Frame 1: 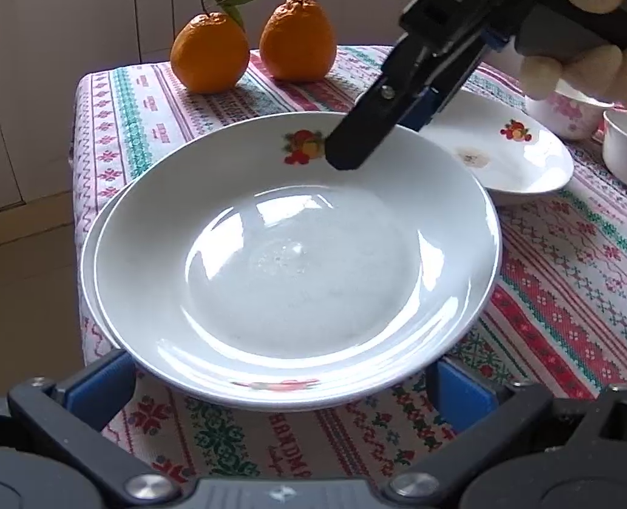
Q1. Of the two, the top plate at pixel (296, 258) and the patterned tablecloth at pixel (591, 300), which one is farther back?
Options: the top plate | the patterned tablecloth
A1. the patterned tablecloth

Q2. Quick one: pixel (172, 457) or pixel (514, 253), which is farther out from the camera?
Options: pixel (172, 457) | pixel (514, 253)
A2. pixel (514, 253)

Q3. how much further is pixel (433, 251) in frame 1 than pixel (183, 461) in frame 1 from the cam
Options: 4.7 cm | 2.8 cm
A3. 4.7 cm

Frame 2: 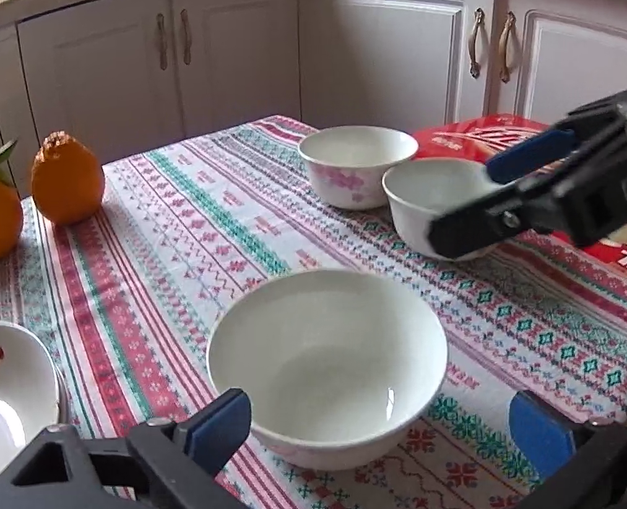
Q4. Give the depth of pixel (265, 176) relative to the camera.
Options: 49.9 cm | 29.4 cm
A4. 49.9 cm

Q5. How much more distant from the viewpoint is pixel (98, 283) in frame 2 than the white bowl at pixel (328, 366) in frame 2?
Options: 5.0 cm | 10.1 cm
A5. 10.1 cm

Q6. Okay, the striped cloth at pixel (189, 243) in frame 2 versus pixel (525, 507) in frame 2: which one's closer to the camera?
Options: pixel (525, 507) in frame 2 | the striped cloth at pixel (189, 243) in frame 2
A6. pixel (525, 507) in frame 2

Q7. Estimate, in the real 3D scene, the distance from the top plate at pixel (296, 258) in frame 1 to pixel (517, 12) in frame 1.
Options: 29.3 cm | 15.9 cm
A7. 15.9 cm

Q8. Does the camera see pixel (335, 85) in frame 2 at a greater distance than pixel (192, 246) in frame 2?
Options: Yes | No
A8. Yes

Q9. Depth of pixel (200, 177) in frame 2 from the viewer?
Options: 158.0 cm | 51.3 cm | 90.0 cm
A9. 51.3 cm

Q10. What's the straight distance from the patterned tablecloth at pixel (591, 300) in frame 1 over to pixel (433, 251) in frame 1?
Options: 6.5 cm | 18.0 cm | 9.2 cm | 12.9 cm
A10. 12.9 cm

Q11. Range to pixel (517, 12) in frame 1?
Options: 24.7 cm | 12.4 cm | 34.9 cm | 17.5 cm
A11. 17.5 cm

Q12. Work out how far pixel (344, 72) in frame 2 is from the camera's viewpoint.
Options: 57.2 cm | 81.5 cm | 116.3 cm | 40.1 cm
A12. 116.3 cm

